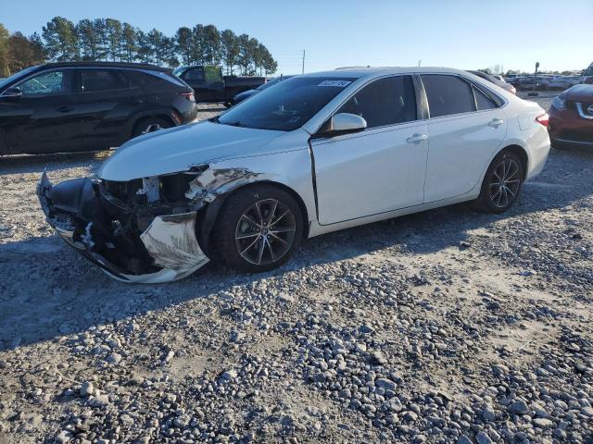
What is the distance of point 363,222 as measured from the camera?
4.50m

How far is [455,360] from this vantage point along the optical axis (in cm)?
286

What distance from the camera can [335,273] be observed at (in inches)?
160

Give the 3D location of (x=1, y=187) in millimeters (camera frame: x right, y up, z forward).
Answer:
(-4228, 498, 6926)

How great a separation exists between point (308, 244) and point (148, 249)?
1.66 meters

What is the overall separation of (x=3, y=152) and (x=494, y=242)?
25.2 feet

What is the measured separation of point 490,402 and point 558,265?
223cm

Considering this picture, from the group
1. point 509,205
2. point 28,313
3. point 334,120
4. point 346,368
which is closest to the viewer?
point 346,368

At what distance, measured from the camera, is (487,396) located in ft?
8.35

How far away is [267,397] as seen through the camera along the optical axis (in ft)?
8.36

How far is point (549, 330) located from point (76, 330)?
3.12 metres

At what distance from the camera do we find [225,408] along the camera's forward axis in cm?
246

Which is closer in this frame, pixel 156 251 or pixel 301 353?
pixel 301 353

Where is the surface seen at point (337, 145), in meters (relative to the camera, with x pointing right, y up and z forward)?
(0.36, 0.66, 4.16)

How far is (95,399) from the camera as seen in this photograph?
98.8 inches

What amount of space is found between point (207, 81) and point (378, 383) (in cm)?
1858

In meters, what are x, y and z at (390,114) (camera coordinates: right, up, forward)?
(0.90, 1.03, 4.60)

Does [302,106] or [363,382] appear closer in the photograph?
[363,382]

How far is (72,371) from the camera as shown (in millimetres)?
2762

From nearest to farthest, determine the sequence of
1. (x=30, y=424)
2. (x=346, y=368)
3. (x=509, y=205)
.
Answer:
1. (x=30, y=424)
2. (x=346, y=368)
3. (x=509, y=205)

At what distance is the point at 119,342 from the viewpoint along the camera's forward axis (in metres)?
3.05

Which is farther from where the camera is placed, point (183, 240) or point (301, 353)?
point (183, 240)

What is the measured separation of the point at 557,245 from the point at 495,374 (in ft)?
8.18
